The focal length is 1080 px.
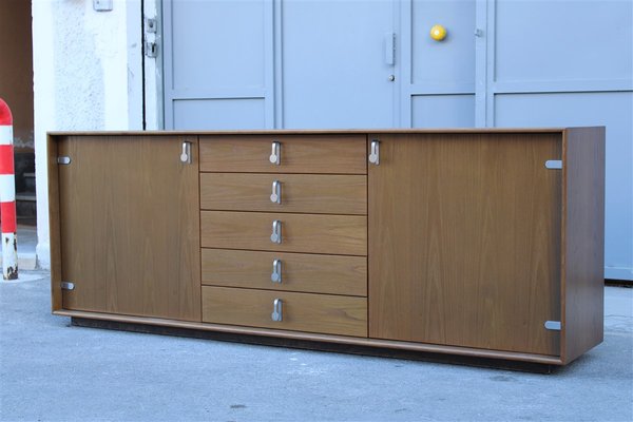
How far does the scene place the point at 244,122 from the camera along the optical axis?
719cm

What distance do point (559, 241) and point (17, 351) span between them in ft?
8.26

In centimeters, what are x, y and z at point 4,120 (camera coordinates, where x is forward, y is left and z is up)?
(664, 192, 56)

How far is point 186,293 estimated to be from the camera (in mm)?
5195

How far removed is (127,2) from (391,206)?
3365 millimetres

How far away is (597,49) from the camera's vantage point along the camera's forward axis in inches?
241

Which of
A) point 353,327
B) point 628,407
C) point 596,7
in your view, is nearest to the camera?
point 628,407

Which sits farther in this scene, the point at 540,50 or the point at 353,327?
the point at 540,50

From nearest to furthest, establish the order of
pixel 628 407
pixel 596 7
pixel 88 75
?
1. pixel 628 407
2. pixel 596 7
3. pixel 88 75

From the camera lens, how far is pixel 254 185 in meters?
4.98

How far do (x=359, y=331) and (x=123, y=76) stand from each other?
3.30 metres

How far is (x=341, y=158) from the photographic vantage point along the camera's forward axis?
15.6ft

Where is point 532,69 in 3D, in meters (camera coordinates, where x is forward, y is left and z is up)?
(6.30, -1.26, 0.83)

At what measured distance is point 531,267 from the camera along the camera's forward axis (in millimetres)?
4383

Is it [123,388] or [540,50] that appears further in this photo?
[540,50]

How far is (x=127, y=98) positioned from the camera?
734 centimetres

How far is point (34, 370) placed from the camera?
4.64 metres

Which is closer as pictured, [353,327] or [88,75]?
[353,327]

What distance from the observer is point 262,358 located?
15.7 feet

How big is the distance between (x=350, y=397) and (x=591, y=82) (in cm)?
287

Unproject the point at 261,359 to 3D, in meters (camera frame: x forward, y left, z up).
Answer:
(4.78, 0.25, -0.66)

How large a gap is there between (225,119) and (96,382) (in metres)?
3.15

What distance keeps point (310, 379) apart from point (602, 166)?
1.59m
